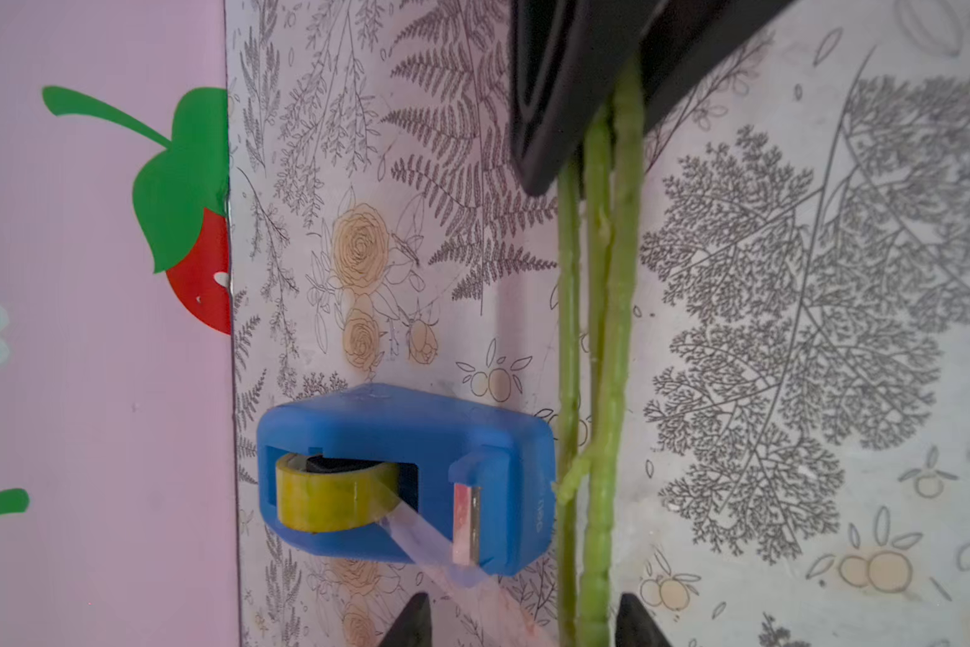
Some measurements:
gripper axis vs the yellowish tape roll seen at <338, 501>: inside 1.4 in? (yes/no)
No

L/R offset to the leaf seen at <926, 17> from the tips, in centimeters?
Right: 9.4 cm

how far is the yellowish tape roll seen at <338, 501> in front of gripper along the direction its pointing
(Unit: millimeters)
40 mm

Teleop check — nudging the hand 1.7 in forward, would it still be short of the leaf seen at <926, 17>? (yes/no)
Yes

